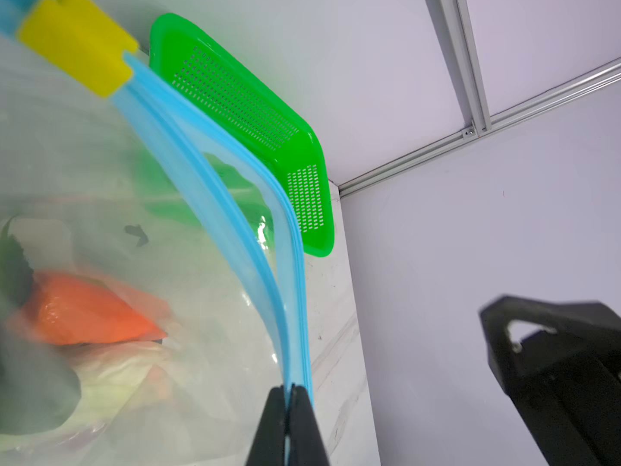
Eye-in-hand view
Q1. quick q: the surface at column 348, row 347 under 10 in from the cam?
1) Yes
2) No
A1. 2

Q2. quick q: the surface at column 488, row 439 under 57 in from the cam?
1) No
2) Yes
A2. 2

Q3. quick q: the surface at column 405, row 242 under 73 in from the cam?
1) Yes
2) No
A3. 1

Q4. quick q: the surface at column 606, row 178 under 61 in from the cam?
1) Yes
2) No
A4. 1

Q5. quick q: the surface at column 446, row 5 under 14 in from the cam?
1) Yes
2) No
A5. 2

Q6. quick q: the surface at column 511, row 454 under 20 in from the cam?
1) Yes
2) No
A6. 2

